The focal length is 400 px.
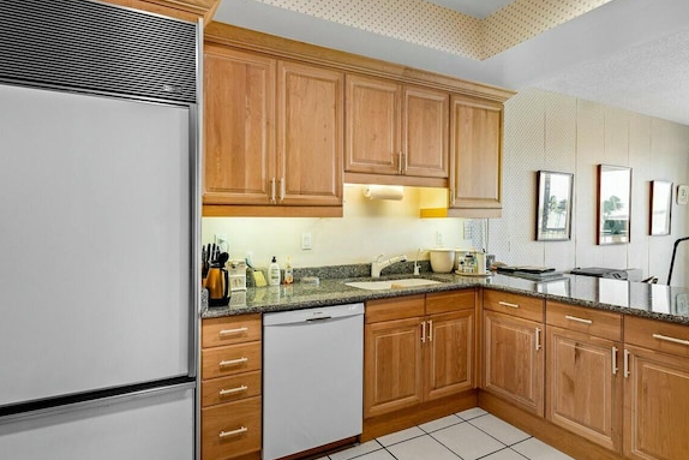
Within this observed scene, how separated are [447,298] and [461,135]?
4.13ft

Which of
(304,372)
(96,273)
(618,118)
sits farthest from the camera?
(618,118)

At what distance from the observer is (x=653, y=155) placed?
4.90 meters

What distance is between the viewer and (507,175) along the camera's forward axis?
143 inches

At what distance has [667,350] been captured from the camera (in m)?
1.83

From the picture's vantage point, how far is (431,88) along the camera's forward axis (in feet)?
9.59

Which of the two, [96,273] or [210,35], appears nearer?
[96,273]

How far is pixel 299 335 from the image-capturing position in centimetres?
208

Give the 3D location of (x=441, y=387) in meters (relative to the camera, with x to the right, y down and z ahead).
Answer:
(0.63, 1.03, 2.64)

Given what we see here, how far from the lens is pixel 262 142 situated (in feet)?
7.51

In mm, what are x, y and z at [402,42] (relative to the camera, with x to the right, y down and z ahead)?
(335, -1082, 2378)

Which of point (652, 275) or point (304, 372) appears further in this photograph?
point (652, 275)

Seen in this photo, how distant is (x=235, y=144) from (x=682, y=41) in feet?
10.2

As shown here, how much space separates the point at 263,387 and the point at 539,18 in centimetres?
248

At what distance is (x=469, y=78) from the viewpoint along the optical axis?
2.99 metres

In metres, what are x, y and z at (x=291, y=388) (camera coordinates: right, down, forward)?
(-0.28, 0.82, 2.06)

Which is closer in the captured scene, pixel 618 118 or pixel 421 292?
pixel 421 292

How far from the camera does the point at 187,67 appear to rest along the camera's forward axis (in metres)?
1.77

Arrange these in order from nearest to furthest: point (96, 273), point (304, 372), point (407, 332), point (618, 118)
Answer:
point (96, 273) → point (304, 372) → point (407, 332) → point (618, 118)

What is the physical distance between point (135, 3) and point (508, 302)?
8.41 feet

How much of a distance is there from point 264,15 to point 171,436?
6.70ft

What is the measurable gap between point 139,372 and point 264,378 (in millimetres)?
589

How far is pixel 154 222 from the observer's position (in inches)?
66.4
